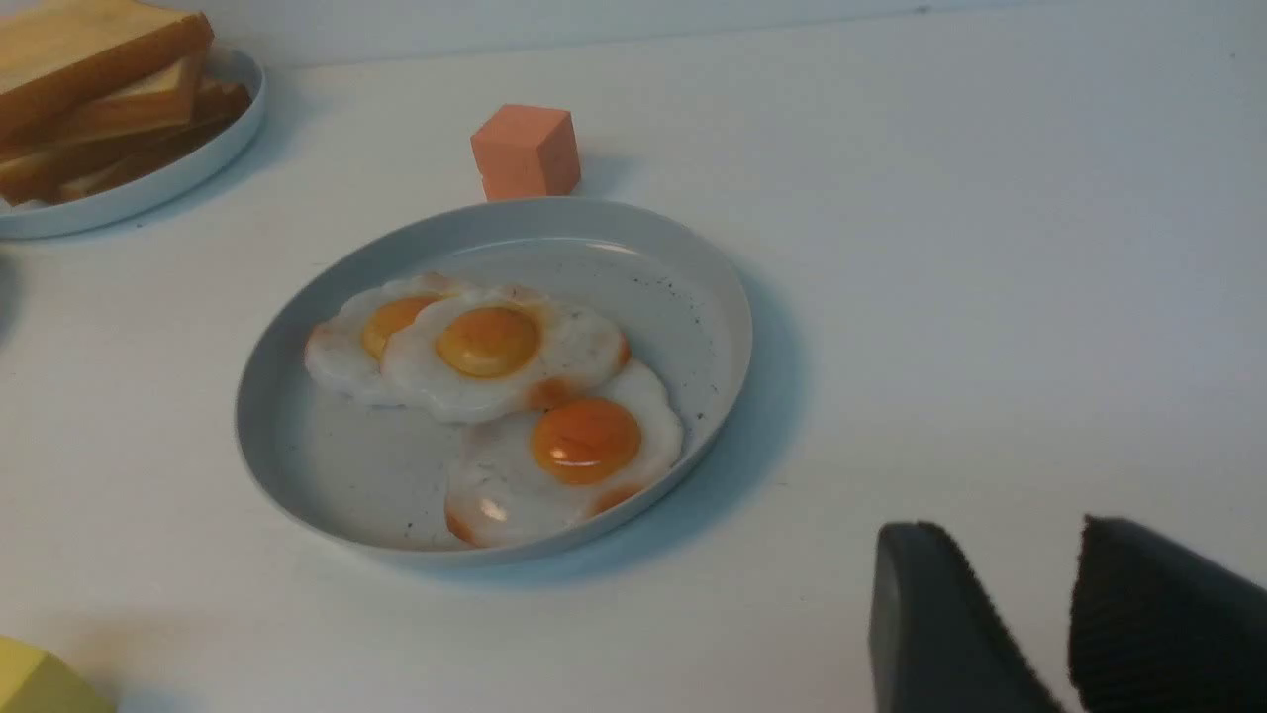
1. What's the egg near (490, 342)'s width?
Looks like 8.9 centimeters.
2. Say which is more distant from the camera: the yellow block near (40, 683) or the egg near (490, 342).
The egg is the more distant one.
